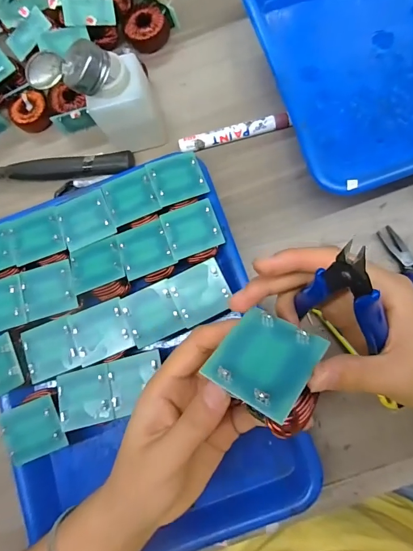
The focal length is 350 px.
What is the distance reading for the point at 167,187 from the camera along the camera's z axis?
315mm

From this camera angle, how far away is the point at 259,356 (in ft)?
0.556

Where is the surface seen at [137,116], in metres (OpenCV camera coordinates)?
(-0.065, -0.150, 0.328)

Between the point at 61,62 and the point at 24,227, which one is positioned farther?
the point at 24,227

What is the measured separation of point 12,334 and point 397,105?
405 millimetres

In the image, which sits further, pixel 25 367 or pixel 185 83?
pixel 185 83

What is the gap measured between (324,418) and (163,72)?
391 mm

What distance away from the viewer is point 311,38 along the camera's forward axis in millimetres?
334

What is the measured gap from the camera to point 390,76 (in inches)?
12.64

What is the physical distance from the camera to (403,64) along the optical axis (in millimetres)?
321

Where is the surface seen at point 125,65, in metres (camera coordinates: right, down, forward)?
(-0.070, -0.182, 0.299)

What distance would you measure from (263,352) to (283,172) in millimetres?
244

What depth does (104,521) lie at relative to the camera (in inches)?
8.46

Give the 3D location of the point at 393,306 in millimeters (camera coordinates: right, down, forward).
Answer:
(92, 15, 171)

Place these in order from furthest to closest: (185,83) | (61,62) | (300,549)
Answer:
(185,83)
(300,549)
(61,62)

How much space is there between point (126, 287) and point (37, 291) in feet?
0.252

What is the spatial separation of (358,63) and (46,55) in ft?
0.948

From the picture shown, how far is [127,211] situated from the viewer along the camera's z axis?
1.068 ft

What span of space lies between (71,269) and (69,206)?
0.058 m

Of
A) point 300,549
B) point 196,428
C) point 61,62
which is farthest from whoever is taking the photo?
point 300,549

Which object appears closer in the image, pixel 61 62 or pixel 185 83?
pixel 61 62

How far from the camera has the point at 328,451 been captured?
0.315 m

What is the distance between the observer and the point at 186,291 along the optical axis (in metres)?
0.302
